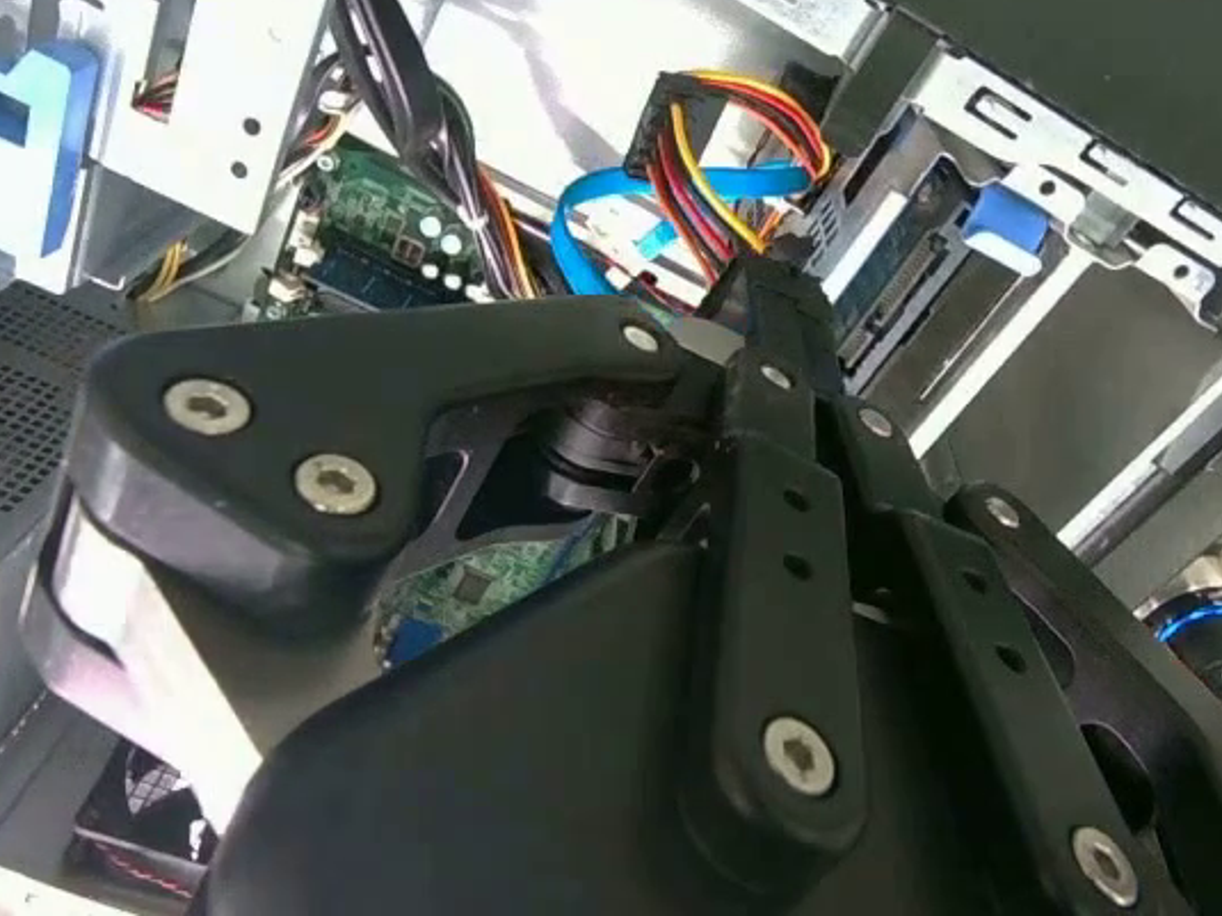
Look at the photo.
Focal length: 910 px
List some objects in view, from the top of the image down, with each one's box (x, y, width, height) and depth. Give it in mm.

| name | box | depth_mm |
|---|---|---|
| black power connector | [624, 73, 102, 107] | 187 |
| green circuit board | [313, 142, 169, 141] | 338 |
| metal drive bracket | [1003, 164, 214, 158] | 187 |
| green circuit board | [377, 519, 253, 143] | 448 |

